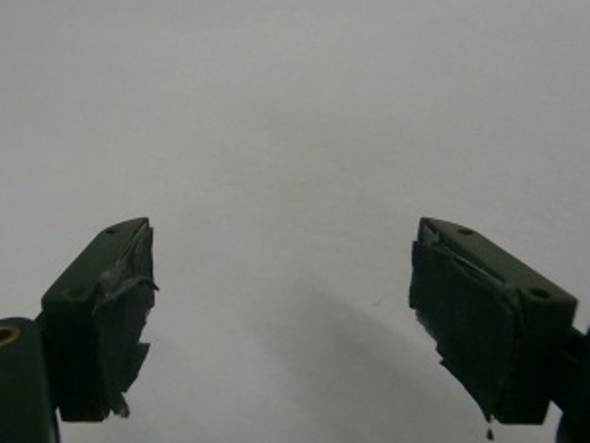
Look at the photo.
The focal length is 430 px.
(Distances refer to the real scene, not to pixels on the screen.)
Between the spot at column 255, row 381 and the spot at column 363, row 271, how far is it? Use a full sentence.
distance from the spot at column 363, row 271 to the spot at column 255, row 381 is roughly 5.1 cm
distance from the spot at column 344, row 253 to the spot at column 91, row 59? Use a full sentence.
From the spot at column 344, row 253 to the spot at column 91, row 59 it is 16.2 cm.
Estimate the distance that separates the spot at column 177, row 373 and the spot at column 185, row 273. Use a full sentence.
The Euclidean distance from the spot at column 177, row 373 to the spot at column 185, row 273 measures 3.4 cm.
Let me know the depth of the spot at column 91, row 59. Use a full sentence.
The spot at column 91, row 59 has a depth from the camera of 20.6 cm.
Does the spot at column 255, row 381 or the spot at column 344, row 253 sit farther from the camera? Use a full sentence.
In this photo, of the spot at column 255, row 381 and the spot at column 344, row 253, the more distant one is the spot at column 344, row 253.
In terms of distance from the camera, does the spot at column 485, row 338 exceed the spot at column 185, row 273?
No.
